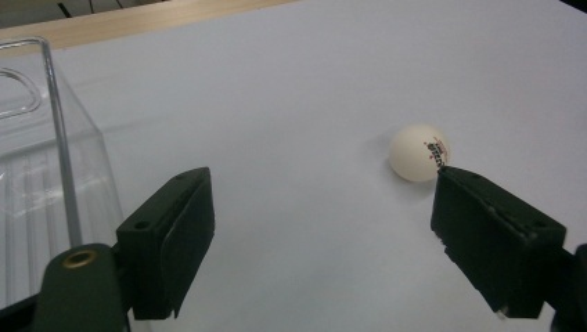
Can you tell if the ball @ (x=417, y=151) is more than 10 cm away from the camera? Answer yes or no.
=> Yes
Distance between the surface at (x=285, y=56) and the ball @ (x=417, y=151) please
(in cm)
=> 16.8 cm
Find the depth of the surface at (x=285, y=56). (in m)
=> 0.295 m
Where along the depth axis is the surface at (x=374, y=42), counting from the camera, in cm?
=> 32.3 cm
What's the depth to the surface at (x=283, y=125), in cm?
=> 24.1 cm
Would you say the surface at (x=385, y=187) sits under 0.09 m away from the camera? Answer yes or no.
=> No
